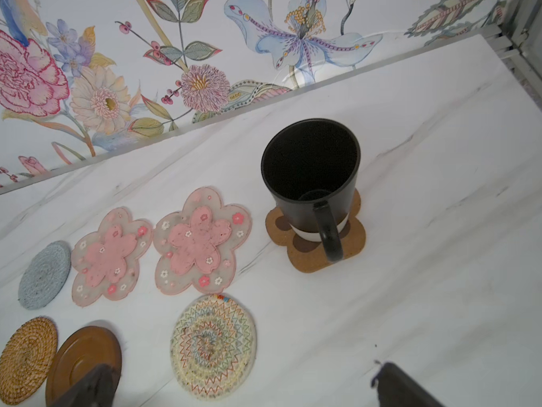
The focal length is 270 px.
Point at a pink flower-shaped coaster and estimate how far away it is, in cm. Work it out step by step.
Location: (200, 234)
Edge pixels: (201, 188), (204, 293)
Size in the image = sqrt((204 - 201)^2 + (293 - 188)^2) = 105 px
Physical size ≈ 15.1 cm
Depth = focal length * physical size / size in the image = 270 * 15.1 / 105 = 38.8 cm
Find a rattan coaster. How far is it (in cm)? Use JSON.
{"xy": [27, 355], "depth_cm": 38.9}
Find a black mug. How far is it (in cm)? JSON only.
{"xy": [311, 156], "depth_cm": 28.8}
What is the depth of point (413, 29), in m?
0.406
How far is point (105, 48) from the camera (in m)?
0.424
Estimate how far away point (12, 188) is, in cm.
66.5
